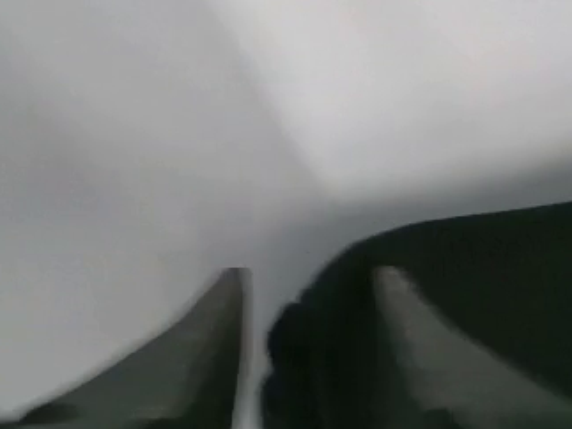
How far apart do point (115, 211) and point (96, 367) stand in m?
0.037

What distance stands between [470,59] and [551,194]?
0.135ft

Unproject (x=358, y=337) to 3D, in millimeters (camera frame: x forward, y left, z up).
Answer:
(156, -16, -28)

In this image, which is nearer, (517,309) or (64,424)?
(64,424)

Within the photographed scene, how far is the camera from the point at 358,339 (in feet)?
0.510

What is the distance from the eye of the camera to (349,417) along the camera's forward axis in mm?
156

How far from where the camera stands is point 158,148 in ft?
0.526

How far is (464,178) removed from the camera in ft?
0.566

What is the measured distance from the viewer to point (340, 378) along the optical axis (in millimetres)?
156

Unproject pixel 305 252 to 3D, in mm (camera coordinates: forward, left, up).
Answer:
(168, -5, -9)

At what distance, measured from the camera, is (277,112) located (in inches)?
6.44

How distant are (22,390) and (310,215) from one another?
7.8cm

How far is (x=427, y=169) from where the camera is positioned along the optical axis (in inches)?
6.72

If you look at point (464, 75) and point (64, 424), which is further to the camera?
point (464, 75)

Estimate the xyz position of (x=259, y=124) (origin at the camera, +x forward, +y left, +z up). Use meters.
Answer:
(0.163, 0.006, 0.021)

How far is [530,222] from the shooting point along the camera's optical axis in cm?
16.7

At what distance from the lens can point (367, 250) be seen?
15.9 centimetres

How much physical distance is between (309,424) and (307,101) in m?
0.076

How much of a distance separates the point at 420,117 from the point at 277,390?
75 mm

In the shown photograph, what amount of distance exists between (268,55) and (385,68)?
0.094 ft
